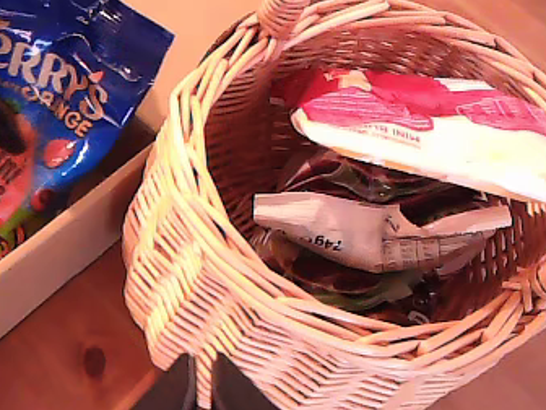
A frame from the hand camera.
Q: distance between the surface at [501, 218] and the surface at [371, 171] (cm)?
Answer: 5.9
Looking at this photo, what's the depth of the surface at [44, 163] (cm)?
Answer: 34.2
does the surface at [338, 353] exceed 43 centimetres in distance from the camera
Reply YES or NO.
Answer: NO
depth from camera for the surface at [371, 171]
Measure in cm.
Answer: 34.3
I'm trying to figure out if the surface at [187, 132] or the surface at [21, 335] is closer to the camera. Which?
Answer: surface at [187, 132]
At what distance from the camera does the surface at [437, 129] appear (cm)?
Answer: 28.3
